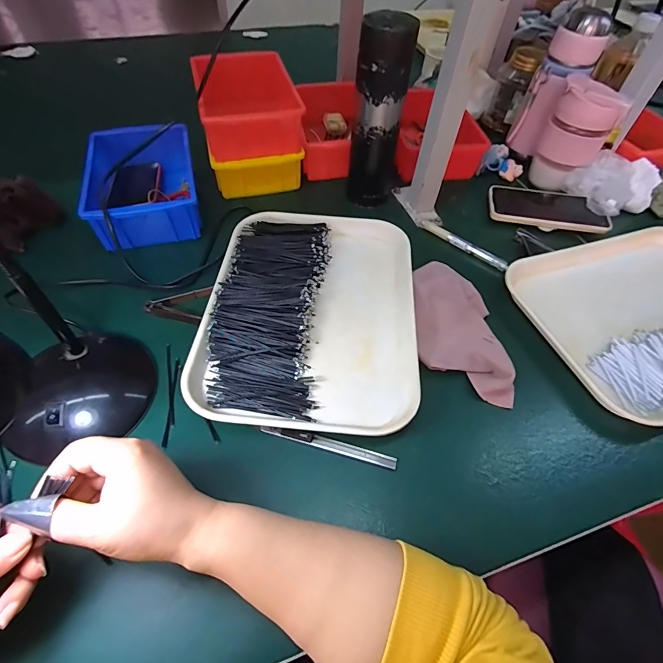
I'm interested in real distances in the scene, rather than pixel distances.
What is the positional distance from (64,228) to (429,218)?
50.3cm

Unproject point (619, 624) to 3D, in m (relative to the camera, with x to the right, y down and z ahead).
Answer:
(0.335, 0.340, 0.446)

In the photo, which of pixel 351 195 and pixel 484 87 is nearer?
pixel 351 195

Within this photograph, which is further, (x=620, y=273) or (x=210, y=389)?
(x=620, y=273)

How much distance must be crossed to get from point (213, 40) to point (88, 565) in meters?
1.239

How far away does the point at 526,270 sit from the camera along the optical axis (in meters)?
0.481

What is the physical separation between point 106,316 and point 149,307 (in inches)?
2.02

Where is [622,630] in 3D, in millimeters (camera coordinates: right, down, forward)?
(335, 345, 443)

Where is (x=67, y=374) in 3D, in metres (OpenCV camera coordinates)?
(-0.257, 0.042, 0.363)

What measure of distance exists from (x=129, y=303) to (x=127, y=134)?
28.5 centimetres

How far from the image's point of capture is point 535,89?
58.7 cm

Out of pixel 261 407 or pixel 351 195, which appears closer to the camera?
pixel 261 407

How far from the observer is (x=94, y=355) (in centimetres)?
38.5

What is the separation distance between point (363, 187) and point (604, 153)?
1.182ft

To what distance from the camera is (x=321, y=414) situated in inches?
14.32

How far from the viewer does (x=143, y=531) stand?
221mm

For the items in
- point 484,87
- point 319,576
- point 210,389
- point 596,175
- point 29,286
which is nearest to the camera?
point 319,576

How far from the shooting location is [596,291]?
0.481 m

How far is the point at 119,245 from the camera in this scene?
468 millimetres

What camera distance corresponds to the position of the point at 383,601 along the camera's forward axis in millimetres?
224

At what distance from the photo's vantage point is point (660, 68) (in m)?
0.510

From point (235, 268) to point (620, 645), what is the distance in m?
0.622

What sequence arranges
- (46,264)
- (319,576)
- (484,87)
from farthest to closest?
(484,87)
(46,264)
(319,576)
